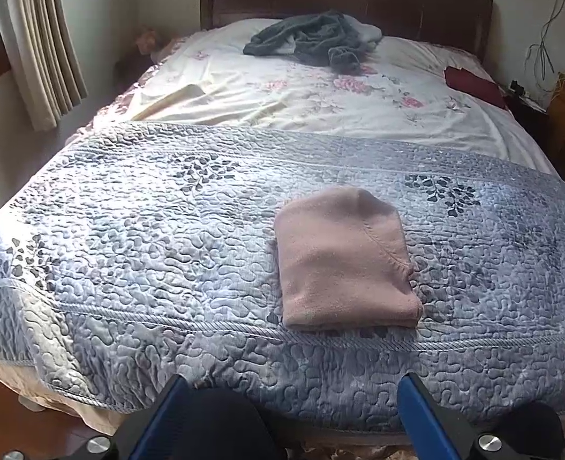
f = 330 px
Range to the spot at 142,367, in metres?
0.434 metres.
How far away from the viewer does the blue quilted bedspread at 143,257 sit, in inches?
21.6 inches.
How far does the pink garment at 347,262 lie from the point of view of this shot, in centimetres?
50.1 centimetres.
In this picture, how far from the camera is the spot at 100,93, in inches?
66.4 inches.
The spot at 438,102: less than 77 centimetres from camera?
Nope.
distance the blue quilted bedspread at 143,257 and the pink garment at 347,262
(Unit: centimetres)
35.1 centimetres.
